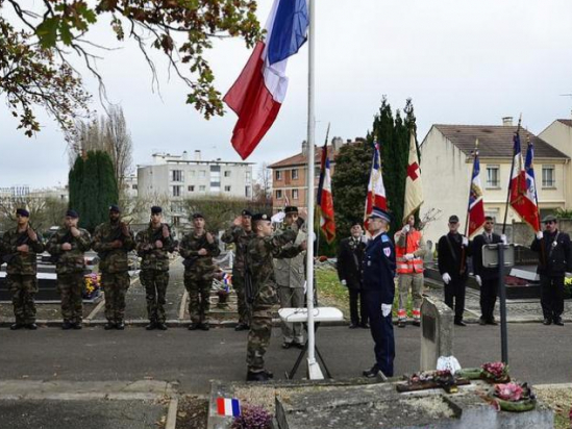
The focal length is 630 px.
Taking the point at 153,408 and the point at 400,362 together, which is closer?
the point at 153,408

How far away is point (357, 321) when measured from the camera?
11.8 metres

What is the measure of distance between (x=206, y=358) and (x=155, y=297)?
270 centimetres

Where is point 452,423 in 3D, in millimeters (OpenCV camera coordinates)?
(1348, 1690, 5184)

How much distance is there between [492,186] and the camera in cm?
4250

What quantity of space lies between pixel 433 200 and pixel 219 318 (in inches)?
1413

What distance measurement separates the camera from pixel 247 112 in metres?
7.63

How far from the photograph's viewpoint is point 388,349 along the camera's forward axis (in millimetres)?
7848

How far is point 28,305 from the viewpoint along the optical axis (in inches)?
440

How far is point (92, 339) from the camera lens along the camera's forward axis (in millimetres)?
10398

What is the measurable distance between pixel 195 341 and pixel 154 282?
1.56m

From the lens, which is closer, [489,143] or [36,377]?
[36,377]

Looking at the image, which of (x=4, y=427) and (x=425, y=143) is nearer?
(x=4, y=427)

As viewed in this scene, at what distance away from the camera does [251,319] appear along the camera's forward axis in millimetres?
7991

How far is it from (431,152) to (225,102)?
132ft

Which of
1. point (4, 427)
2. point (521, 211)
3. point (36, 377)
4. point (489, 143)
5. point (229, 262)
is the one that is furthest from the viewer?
point (489, 143)

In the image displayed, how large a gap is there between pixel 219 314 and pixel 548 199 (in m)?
37.6

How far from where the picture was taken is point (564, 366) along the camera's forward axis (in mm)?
8928

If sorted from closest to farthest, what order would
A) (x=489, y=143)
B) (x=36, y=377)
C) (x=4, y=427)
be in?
(x=4, y=427) → (x=36, y=377) → (x=489, y=143)

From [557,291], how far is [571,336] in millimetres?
1414

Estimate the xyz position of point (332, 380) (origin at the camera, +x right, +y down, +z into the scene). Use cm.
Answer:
(51, 180, 690)

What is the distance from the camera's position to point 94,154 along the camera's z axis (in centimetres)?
4681

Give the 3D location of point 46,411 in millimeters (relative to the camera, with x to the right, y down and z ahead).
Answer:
(-2547, 2098, 6760)
